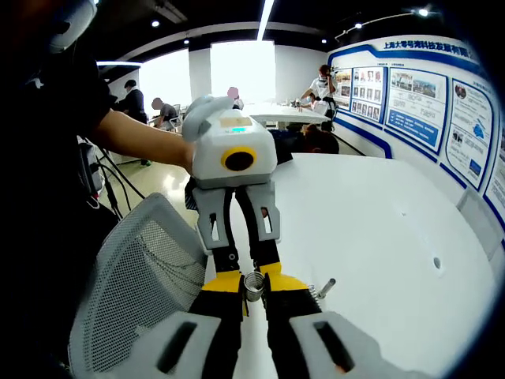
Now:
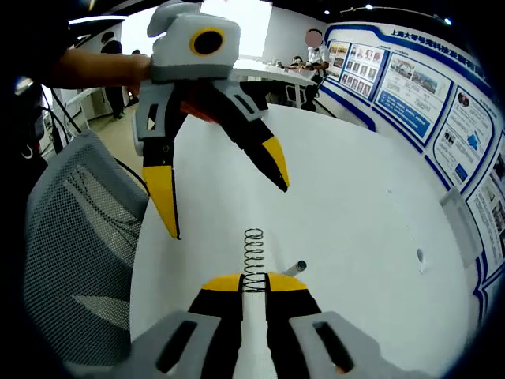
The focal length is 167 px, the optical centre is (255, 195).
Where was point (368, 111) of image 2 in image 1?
[382, 134]
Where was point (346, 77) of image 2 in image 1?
[356, 105]
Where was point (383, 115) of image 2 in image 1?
[395, 135]
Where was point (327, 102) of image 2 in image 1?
[344, 133]
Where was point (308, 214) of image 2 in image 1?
[335, 247]
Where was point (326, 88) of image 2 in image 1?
[340, 120]
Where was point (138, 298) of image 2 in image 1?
hidden
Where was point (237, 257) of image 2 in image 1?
hidden
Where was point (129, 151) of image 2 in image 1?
hidden
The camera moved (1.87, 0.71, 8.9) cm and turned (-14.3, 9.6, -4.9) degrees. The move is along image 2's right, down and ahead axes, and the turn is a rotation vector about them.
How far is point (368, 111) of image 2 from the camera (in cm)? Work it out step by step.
In image 1: (382, 134)
Lens distortion: too large to triangulate
Depth by eye ~ 204.3 cm
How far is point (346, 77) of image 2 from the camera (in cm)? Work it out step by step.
In image 1: (356, 105)
Lens distortion: too large to triangulate
Depth by eye ~ 235.4 cm
